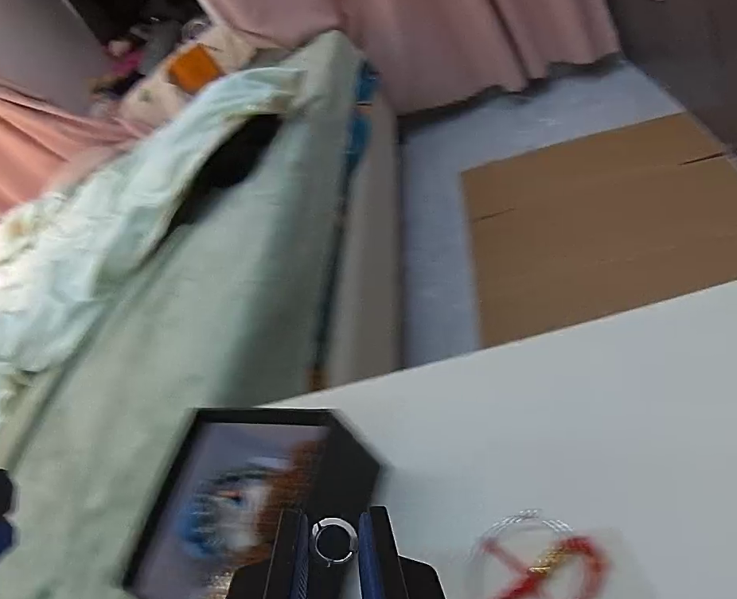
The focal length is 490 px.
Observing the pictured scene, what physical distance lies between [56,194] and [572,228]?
4.346 feet

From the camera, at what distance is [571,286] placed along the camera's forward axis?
2.748 ft

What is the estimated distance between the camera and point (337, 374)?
572 millimetres

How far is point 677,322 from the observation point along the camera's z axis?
217mm

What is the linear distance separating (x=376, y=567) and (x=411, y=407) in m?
0.185

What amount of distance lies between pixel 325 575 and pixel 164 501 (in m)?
0.102

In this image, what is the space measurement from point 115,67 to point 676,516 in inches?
103.60

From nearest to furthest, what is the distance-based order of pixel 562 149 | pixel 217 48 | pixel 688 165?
pixel 688 165 → pixel 562 149 → pixel 217 48

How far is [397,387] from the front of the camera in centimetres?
28.1

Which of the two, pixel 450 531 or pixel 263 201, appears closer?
pixel 450 531

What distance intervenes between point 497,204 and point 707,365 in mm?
955

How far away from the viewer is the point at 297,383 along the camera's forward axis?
0.476 m

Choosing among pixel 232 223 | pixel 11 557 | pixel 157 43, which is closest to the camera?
pixel 11 557

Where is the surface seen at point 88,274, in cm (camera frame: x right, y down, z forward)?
(-41.7, -5.4, 65.8)

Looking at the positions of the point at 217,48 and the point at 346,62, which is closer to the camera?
the point at 346,62

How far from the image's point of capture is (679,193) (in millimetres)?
854

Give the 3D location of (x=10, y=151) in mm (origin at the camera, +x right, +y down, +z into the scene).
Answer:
(-1454, -715, 1602)

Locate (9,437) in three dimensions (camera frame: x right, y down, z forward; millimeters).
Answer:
(-530, 179, 561)

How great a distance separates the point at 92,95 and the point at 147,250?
5.819ft

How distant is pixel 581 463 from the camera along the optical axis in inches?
7.72

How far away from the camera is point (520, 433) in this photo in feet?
0.727

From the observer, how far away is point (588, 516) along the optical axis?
0.582 feet

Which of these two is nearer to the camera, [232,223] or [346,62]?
[232,223]
